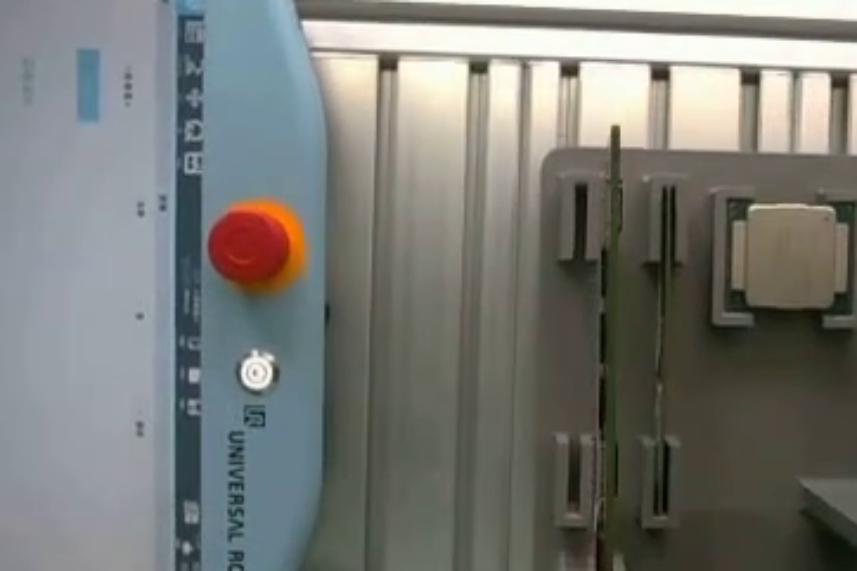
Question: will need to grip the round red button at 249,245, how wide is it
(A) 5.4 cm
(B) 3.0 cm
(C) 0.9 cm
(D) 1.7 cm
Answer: B

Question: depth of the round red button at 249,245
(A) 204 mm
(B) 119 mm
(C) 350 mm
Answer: C

